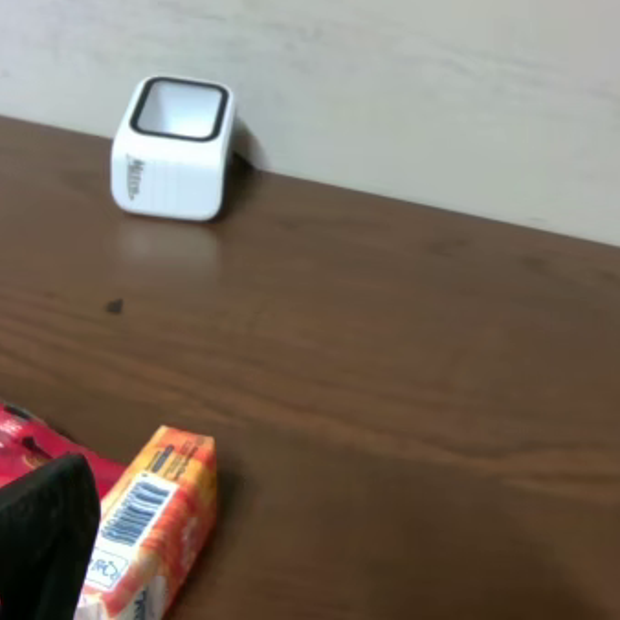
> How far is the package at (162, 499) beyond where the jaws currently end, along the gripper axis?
9.0 cm
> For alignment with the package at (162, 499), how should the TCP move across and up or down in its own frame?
left 8.2 cm, then down 8.7 cm
